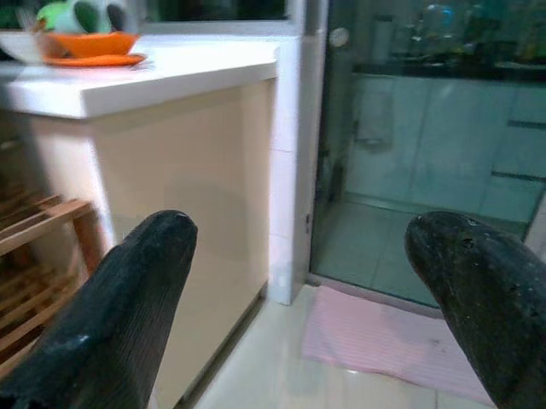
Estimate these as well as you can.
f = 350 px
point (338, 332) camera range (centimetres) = 107.2
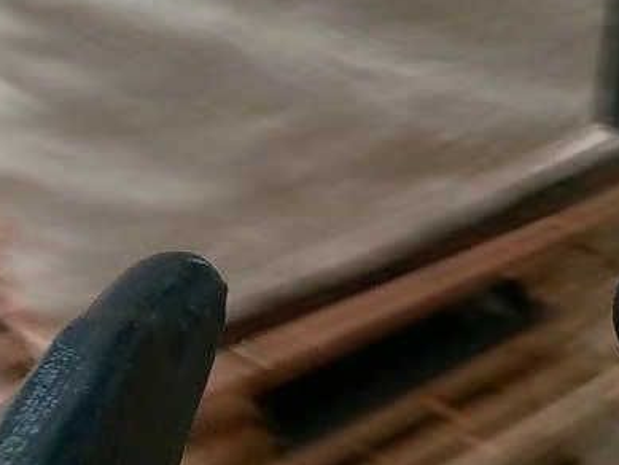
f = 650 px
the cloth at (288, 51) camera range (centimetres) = 24.8
